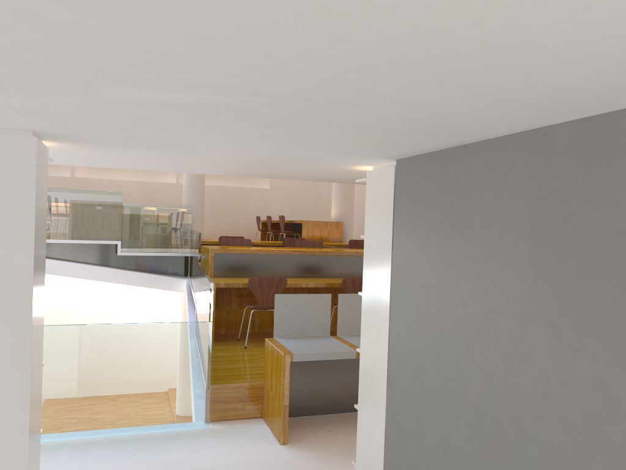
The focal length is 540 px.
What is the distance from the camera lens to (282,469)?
3270 millimetres

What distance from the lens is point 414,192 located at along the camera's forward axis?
256cm

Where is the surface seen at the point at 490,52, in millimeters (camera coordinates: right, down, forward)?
(348, -357, 1062)

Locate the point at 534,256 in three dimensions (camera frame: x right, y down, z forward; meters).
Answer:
(0.73, 0.07, 1.80)

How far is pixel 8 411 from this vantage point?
2225 mm

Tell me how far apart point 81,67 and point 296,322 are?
3133 mm

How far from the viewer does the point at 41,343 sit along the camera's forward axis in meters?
2.51

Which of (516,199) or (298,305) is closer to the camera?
(516,199)

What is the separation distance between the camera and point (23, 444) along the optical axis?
2245 millimetres

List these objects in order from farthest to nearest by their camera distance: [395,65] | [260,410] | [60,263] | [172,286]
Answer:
[172,286] → [60,263] → [260,410] → [395,65]

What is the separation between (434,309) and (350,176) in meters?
1.58

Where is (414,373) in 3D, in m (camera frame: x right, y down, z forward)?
(0.47, 0.64, 2.51)

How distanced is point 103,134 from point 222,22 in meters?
1.50

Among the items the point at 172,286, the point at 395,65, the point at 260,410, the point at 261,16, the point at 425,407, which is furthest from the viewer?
the point at 172,286

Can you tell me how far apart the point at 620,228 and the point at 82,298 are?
12040 millimetres

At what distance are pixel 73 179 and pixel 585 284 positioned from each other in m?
11.8

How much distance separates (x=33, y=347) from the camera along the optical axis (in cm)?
231

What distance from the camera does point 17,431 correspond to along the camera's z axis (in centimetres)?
224

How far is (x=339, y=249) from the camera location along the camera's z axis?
6884 mm

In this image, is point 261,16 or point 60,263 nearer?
point 261,16

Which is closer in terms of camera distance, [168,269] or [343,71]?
[343,71]

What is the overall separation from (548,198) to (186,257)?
7.92m

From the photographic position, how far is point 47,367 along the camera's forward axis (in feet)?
11.6
